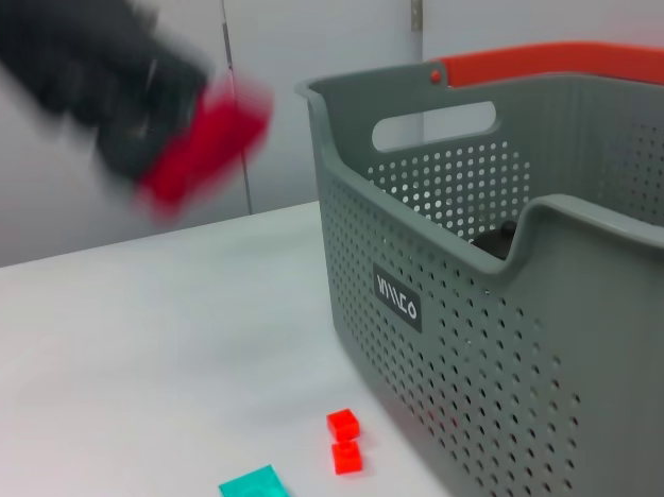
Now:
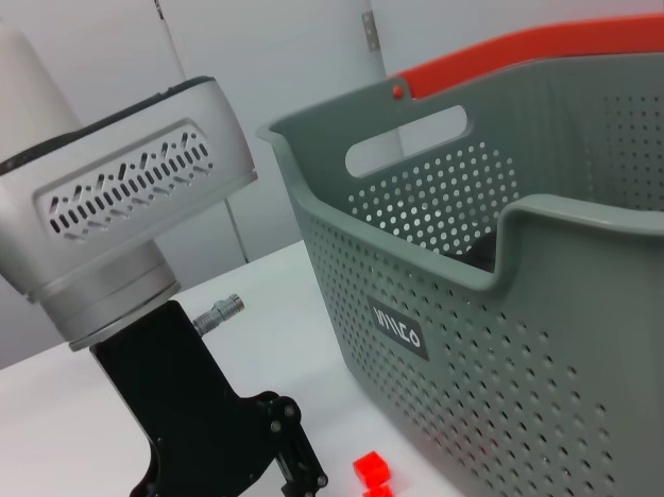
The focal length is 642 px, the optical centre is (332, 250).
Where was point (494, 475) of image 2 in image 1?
[460, 447]
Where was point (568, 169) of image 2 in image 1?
[581, 184]
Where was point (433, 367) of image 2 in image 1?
[424, 340]
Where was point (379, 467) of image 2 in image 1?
[351, 424]
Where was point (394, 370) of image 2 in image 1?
[384, 337]
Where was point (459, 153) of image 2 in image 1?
[481, 148]
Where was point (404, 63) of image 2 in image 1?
[443, 49]
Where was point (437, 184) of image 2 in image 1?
[454, 173]
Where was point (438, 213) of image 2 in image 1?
[449, 202]
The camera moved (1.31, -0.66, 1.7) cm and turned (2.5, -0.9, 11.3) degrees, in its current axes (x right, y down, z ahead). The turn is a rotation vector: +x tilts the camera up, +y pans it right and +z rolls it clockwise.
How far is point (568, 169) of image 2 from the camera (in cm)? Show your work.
In image 1: (581, 184)
Lens distortion: small
With the camera's turn undone = (581, 184) rotated by (-2.5, 0.9, -11.3) degrees = (576, 163)
Shift in x = 576 − 568 = 8 px, too small to triangulate
Depth ≈ 51.6 cm
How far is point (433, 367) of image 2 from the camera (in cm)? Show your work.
In image 1: (424, 340)
Lens distortion: small
With the camera's turn undone = (424, 340) rotated by (-2.5, 0.9, -11.3) degrees = (454, 348)
Shift in x = 454 − 433 = 21 px
Pixels from centre = 454 − 332 = 122 px
Depth = (focal length × move right − pixels from centre × move ahead) / shift = (642 × 1.31 − 122 × 1.7) / 21 = (841.02 − 207.4) / 21 = 633.62 / 21 = 30.2 cm
